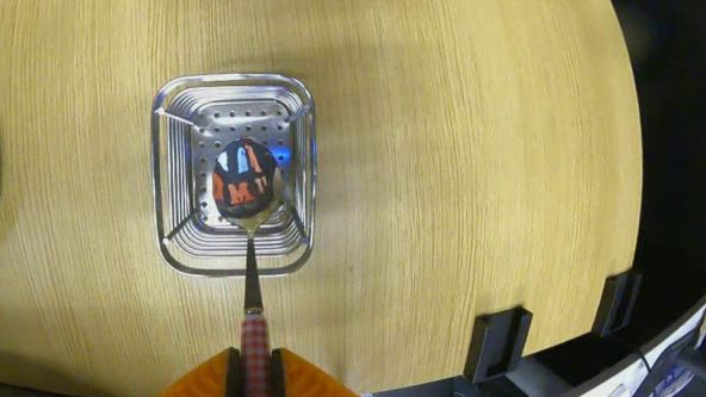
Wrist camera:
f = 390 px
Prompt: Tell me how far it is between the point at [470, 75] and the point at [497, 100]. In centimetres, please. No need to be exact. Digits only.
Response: 3

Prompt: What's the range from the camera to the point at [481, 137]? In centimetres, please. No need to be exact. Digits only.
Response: 29

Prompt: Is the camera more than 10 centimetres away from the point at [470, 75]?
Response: Yes.

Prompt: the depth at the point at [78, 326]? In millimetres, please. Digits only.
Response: 253

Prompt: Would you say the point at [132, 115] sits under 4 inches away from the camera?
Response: No.

